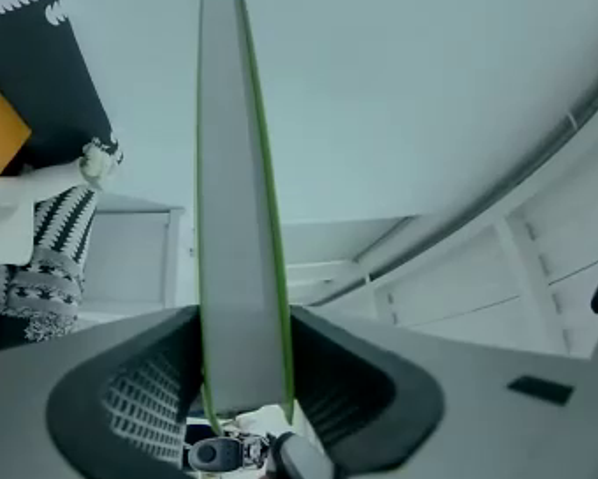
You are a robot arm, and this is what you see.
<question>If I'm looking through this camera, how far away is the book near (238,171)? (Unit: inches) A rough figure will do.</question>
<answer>Looking through the camera, the book near (238,171) is about 5 inches away.</answer>
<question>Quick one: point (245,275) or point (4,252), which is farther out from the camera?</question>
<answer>Depth comparison of point (4,252) and point (245,275): the farther is point (4,252).</answer>
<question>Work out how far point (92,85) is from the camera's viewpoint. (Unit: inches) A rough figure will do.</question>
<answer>The photo places point (92,85) at a depth of 16 inches.</answer>
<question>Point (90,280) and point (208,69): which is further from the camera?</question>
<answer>Between point (90,280) and point (208,69), the one lying at greater depth is point (90,280).</answer>
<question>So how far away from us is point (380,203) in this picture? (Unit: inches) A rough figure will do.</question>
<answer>The range from the camera to point (380,203) is 52 inches.</answer>
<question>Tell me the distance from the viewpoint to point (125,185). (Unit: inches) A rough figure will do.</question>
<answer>The estimated depth of point (125,185) from the camera is 33 inches.</answer>
